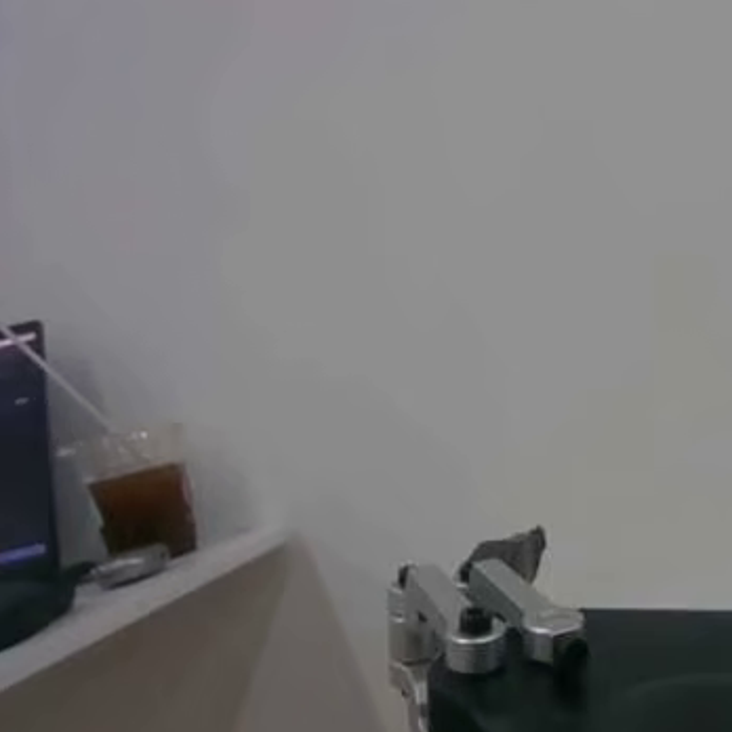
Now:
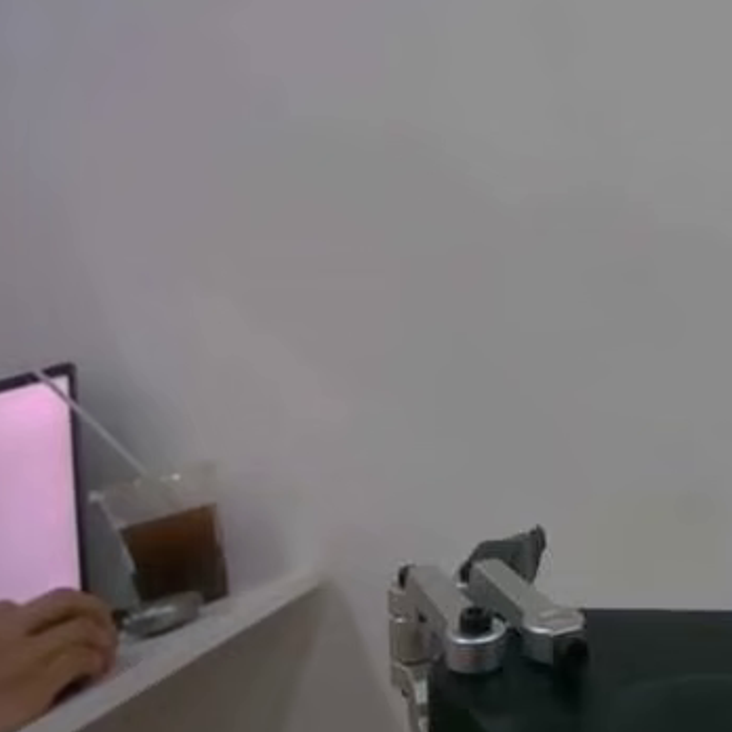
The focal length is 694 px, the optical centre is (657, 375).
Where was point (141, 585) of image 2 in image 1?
[110, 538]
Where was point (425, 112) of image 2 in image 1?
[394, 80]
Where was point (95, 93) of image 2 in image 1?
[60, 49]
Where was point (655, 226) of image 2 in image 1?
[618, 200]
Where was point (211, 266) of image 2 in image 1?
[179, 227]
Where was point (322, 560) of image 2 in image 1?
[289, 518]
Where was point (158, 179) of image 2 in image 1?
[126, 139]
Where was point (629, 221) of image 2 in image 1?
[593, 195]
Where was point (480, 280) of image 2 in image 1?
[446, 249]
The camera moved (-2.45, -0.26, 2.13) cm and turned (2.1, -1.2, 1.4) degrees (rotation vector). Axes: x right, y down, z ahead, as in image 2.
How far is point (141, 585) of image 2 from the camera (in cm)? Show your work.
In image 1: (110, 538)
Lens distortion: too large to triangulate
Depth by eye ≈ 61.5 cm
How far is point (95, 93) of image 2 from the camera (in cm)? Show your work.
In image 1: (60, 49)
Lens distortion: too large to triangulate
Depth by eye ≈ 67.5 cm
